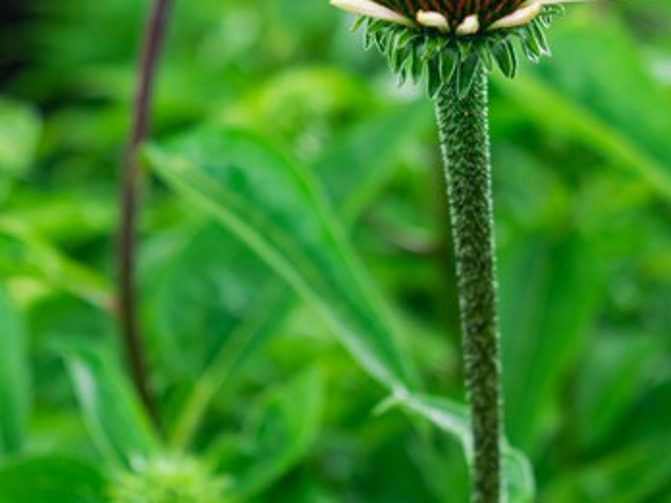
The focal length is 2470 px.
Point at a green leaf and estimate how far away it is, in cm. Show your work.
Position in the image: (288, 236)
Endpoints: (193, 135), (411, 376)
Size in pixels = sqrt((411 - 193)^2 + (376 - 135)^2) = 325 px
Actual size: about 5.7 cm
Depth = focal length * actual size / size in pixels = 2470 * 5.7 / 325 = 43.3 cm
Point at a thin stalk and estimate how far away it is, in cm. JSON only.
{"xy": [141, 132], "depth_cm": 48.1}
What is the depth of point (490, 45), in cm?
35.9
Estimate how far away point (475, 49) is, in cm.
35.8
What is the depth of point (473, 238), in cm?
36.9
